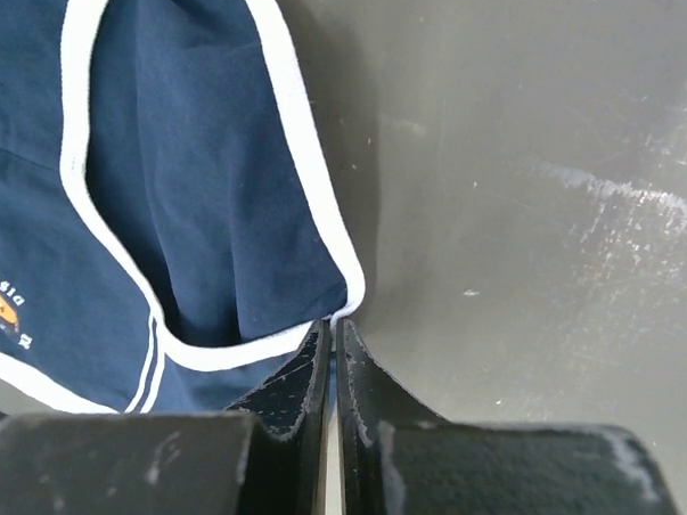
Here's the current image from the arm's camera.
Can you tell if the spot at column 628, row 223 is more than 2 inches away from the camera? Yes
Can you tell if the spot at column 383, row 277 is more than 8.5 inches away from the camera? No
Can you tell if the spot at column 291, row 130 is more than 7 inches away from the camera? No
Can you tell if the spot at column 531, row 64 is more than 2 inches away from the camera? Yes
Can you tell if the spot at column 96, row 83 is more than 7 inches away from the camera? No
